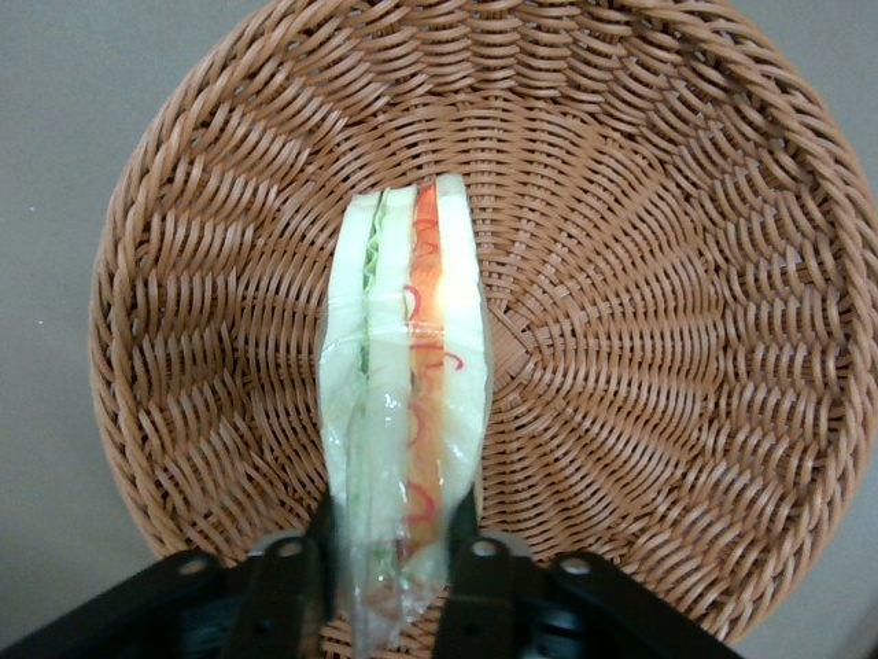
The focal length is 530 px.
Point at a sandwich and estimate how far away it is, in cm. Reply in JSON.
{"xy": [405, 413], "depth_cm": 14.4}
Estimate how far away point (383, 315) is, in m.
0.158
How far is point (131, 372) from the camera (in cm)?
19.6
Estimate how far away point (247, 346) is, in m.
0.231
